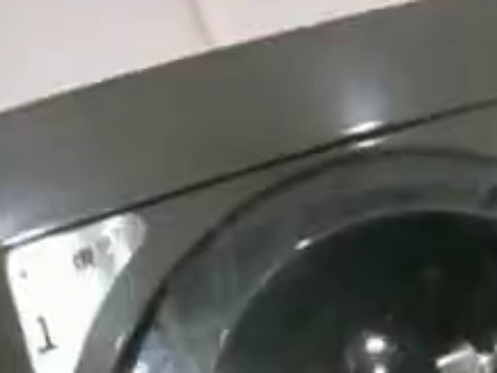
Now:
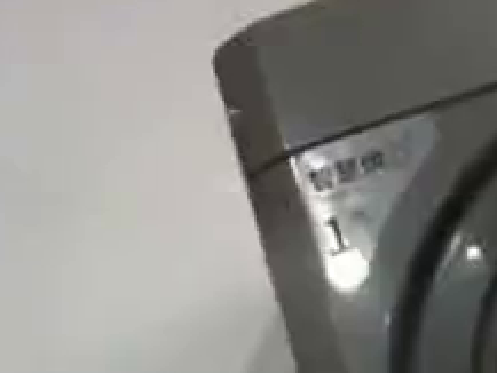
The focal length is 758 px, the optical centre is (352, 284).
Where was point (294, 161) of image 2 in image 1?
[6, 258]
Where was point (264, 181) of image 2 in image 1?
out of view
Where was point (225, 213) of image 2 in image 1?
hidden
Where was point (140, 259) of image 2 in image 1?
out of view
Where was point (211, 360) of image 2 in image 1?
out of view
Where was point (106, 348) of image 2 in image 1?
out of view
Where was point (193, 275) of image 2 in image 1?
out of view
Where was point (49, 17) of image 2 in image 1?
out of view
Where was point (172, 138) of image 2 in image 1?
out of view
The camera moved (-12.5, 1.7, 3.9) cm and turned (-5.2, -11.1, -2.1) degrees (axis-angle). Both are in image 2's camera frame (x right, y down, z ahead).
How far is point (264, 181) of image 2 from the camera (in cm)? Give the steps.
Match in image 1: out of view, so can't triangulate
Estimated depth ~ 70.8 cm
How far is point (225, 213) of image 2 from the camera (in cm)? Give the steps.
Match in image 1: hidden, so can't triangulate
Estimated depth ~ 159.5 cm
